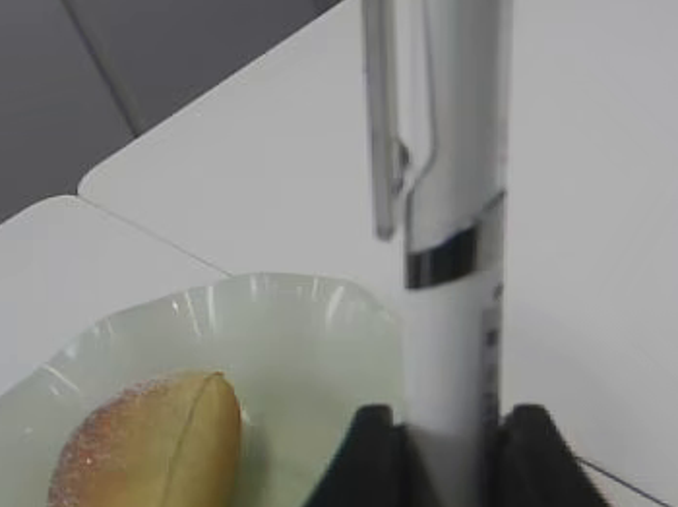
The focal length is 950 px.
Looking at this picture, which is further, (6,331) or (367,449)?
(6,331)

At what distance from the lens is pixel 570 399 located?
40.3 centimetres

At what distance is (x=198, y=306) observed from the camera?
46.1 centimetres

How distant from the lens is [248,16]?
1317 mm

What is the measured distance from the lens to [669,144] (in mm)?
522

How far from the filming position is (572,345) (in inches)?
16.85

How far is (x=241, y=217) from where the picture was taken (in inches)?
24.28

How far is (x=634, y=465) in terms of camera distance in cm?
36.6

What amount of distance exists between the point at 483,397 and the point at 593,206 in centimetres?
41.2

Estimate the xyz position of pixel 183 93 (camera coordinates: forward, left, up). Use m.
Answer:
(1.271, 0.201, 0.209)

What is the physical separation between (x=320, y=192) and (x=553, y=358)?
0.751ft

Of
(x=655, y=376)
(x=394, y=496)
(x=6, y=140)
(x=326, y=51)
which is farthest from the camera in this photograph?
(x=6, y=140)

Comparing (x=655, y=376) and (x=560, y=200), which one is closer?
(x=655, y=376)

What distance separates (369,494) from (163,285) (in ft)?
1.639

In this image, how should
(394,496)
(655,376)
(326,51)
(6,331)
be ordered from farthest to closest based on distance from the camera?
(326,51), (6,331), (655,376), (394,496)

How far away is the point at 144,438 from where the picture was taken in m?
0.382

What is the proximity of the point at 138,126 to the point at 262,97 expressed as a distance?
52.4 cm

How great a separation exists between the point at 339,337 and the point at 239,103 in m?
0.367

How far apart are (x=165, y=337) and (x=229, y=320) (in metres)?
0.031

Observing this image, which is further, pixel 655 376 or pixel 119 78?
pixel 119 78

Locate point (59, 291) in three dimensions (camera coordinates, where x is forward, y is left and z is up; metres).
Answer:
(0.616, 0.171, -0.023)

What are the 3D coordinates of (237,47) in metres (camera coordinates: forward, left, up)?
(1.315, 0.137, 0.281)

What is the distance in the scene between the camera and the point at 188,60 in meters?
1.264
